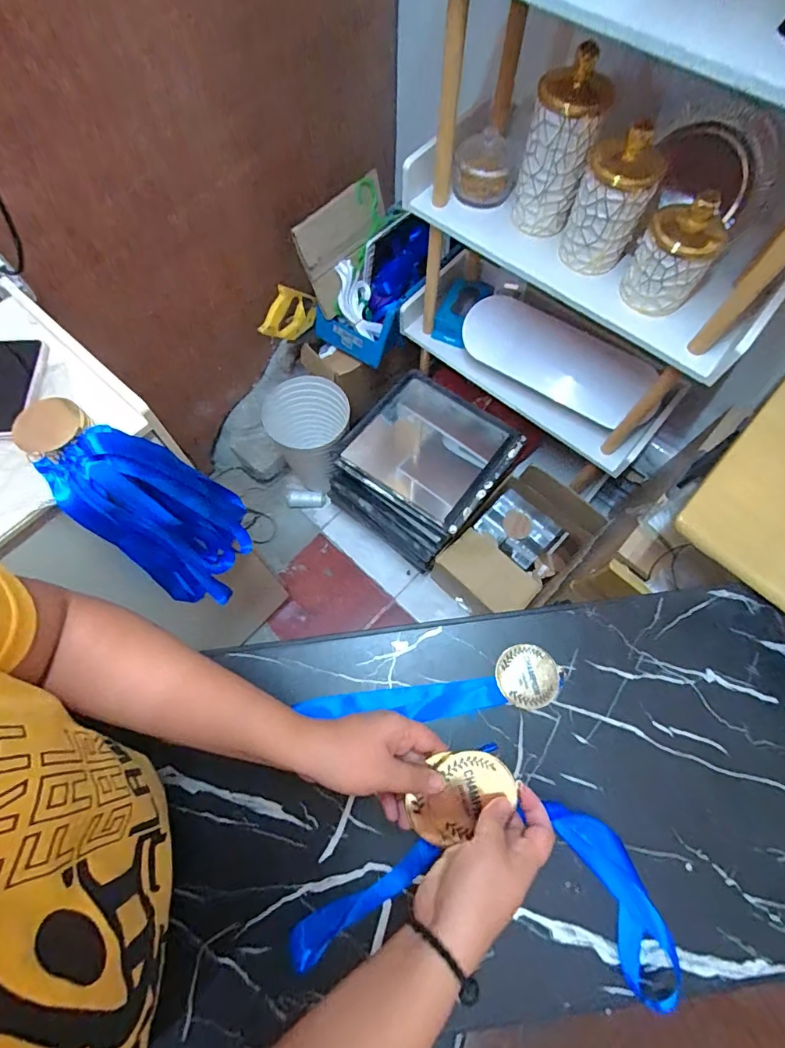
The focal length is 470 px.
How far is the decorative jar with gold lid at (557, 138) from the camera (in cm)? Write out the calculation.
Opposite edges: (596, 42), (522, 232)
True span ≈ 31.3 cm
Apparent span = √((596 - 522)² + (232 - 42)²) = 204 px
Depth = focal length × true span / apparent span = 470 × 31.3 / 204 = 72.1 cm
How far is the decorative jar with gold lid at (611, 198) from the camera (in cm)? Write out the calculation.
Opposite edges: (649, 120), (573, 271)
True span ≈ 25.1 cm
Apparent span = √((649 - 573)² + (271 - 120)²) = 169 px
Depth = focal length × true span / apparent span = 470 × 25.1 / 169 = 69.8 cm
